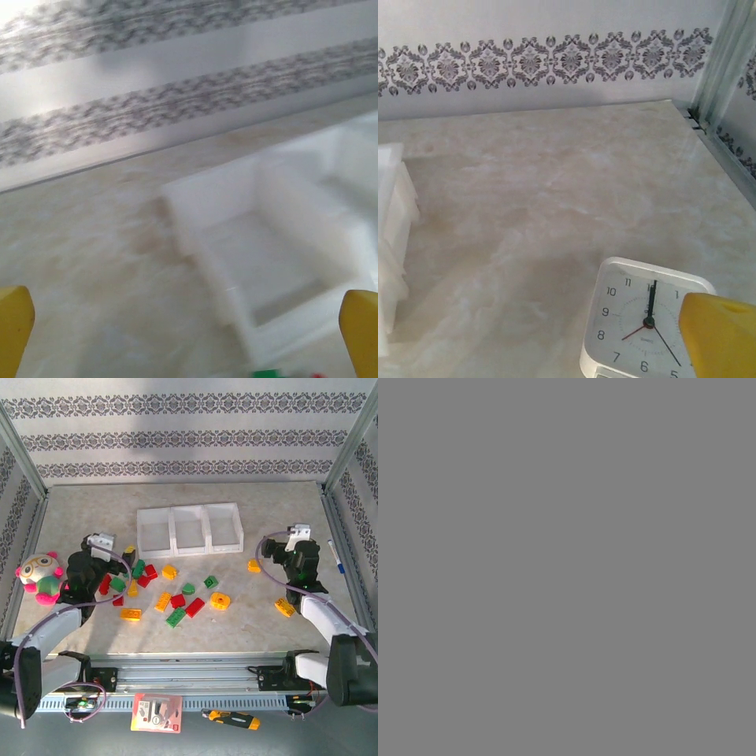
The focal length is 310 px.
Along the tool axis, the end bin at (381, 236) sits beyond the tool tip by 0.12 meters.
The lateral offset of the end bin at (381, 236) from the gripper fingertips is 0.11 meters to the left.
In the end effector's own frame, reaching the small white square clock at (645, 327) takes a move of 0.08 meters to the right, 0.11 meters down and 0.08 meters forward.
